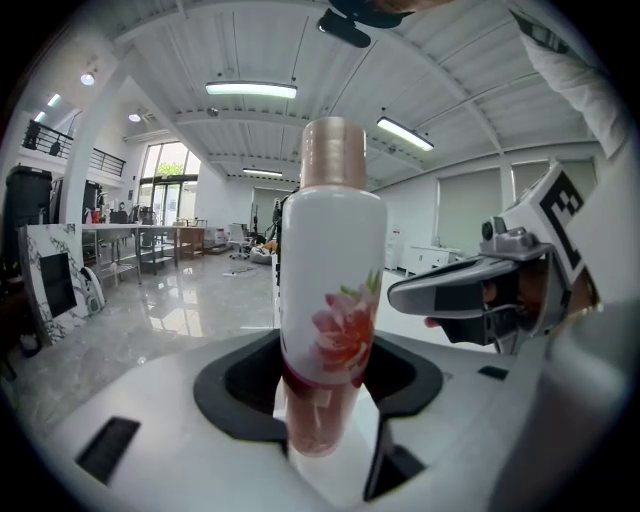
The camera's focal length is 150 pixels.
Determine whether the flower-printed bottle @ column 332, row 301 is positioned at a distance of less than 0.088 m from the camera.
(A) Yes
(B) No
A
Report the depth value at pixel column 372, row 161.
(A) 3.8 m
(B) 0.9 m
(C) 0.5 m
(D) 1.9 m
A
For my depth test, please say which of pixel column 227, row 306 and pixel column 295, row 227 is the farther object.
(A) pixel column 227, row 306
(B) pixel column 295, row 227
A
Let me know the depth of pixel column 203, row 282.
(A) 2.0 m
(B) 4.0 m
A
